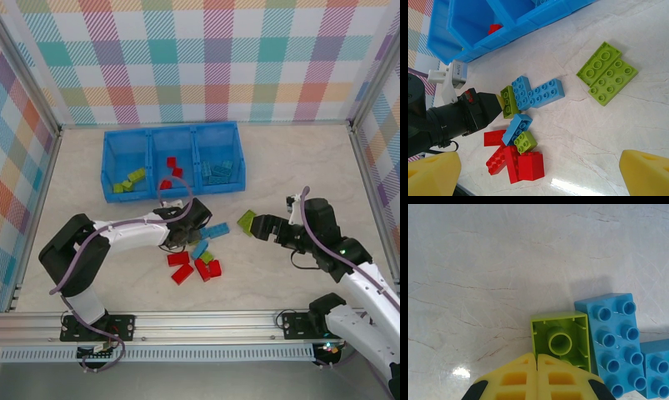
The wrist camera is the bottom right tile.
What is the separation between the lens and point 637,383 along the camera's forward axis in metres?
0.103

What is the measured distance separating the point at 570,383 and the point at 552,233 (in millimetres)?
90

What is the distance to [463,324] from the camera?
0.333 feet

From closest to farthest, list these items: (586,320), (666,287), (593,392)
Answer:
(593,392) < (586,320) < (666,287)

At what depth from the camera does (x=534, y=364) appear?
7.6cm

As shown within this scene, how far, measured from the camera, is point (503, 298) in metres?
0.105

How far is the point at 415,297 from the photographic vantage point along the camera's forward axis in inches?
3.78

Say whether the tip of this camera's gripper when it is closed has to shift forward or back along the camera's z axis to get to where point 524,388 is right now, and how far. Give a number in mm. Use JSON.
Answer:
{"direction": "back", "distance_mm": 35}

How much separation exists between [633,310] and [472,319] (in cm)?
10.0

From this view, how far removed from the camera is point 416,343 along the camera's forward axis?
9.8cm

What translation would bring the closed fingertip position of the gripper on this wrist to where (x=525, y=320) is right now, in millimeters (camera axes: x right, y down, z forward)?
(-8, -23, 15)

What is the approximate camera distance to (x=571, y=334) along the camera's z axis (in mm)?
108

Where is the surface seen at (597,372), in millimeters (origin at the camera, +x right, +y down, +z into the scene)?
(38, 44, 99)

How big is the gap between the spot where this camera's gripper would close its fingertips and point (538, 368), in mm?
22

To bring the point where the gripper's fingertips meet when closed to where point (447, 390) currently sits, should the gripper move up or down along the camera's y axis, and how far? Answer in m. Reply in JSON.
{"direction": "down", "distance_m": 0.022}

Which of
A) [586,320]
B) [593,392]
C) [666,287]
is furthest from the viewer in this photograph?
[666,287]

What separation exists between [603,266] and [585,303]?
37mm

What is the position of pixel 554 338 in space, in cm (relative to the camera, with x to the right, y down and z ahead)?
(1.2, 2.4, 10.6)

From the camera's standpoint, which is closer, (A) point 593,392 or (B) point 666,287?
(A) point 593,392

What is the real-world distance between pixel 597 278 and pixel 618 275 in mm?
17

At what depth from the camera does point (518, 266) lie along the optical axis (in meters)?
0.105

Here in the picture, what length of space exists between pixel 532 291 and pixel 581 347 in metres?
0.048

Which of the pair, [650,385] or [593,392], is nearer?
[593,392]

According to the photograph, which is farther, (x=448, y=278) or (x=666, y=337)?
(x=666, y=337)

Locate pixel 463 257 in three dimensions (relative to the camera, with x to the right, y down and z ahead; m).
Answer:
(-0.045, -0.028, 0.099)

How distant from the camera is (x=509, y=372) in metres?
0.069

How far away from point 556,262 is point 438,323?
86 mm
